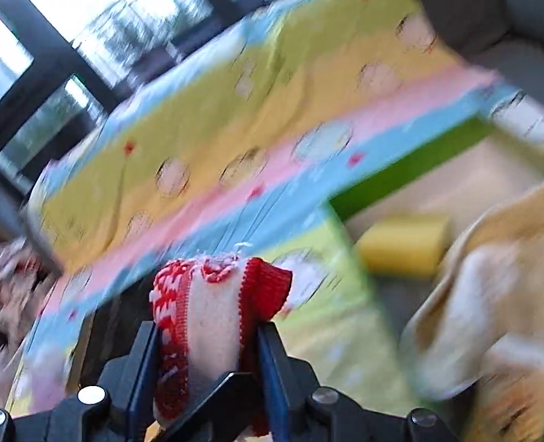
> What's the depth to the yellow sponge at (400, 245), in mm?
Roughly 224 millimetres.
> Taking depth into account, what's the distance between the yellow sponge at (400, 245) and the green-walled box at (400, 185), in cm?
Roughly 9.4 centimetres.
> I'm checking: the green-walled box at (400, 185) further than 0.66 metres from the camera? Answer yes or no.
No.
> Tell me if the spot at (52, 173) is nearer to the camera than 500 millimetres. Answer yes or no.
No.
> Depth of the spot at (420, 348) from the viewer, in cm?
Roughly 17.5 centimetres.
